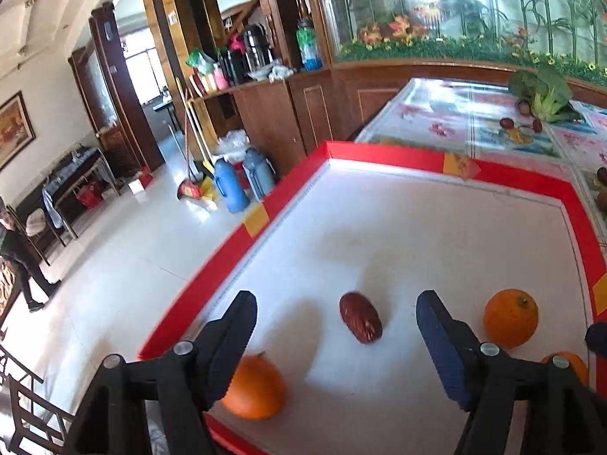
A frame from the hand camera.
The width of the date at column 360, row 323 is 0.019 m.
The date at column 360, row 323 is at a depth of 0.132 m.
